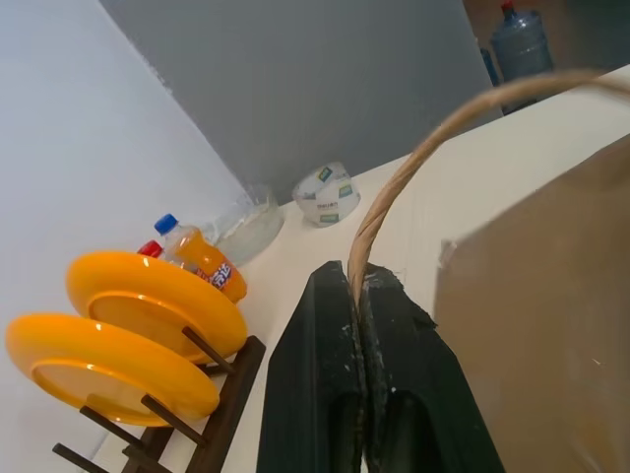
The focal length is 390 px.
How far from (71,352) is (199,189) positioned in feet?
1.639

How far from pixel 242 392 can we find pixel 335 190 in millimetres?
305

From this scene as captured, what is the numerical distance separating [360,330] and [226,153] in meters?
0.799

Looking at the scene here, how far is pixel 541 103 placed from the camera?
51.5 cm

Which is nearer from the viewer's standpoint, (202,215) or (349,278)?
(349,278)

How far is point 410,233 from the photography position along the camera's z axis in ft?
1.514

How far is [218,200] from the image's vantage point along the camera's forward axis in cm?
78.7

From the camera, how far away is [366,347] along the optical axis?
6.7 cm

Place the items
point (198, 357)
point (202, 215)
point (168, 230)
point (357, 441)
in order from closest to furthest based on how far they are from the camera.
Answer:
point (357, 441), point (198, 357), point (168, 230), point (202, 215)

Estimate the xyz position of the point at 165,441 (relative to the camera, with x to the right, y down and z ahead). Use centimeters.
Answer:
(-15.3, 21.1, 39.6)

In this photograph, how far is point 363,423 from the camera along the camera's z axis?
61 millimetres

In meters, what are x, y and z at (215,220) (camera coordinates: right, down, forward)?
(-0.195, -0.034, 0.763)

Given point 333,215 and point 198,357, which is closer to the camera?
point 198,357

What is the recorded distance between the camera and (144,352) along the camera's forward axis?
0.961 ft

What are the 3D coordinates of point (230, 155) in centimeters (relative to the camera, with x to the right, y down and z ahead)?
(-17.7, -17.5, 82.3)

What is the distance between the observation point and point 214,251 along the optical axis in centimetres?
54.0

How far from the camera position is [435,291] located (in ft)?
1.175

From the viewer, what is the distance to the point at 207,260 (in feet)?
1.719

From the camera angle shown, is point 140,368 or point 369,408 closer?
point 369,408

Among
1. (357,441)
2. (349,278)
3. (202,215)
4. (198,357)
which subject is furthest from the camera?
(202,215)

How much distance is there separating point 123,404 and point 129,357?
103 mm

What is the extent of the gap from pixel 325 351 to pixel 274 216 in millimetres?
629

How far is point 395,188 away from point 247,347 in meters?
0.370
